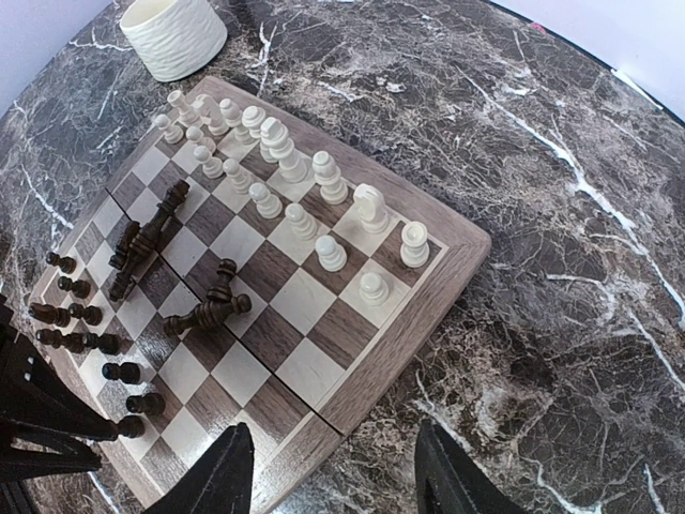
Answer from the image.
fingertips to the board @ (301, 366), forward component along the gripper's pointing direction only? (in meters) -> 0.094
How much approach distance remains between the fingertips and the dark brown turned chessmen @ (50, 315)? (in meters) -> 0.126
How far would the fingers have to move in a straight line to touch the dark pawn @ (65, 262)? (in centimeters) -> 28.5
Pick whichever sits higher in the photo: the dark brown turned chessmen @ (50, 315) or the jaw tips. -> the dark brown turned chessmen @ (50, 315)
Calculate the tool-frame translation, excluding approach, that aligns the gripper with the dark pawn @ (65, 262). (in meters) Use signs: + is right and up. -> -0.229, -0.028
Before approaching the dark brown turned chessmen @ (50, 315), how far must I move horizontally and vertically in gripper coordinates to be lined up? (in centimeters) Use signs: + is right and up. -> -22.6, -5.4
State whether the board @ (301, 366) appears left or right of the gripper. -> left
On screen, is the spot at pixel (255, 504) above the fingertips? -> no
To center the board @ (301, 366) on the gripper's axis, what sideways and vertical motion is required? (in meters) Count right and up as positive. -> -0.019, -0.056
